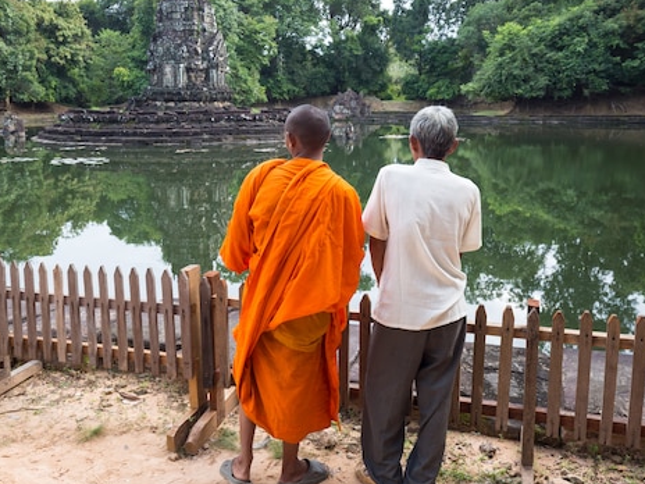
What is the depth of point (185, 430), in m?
3.000
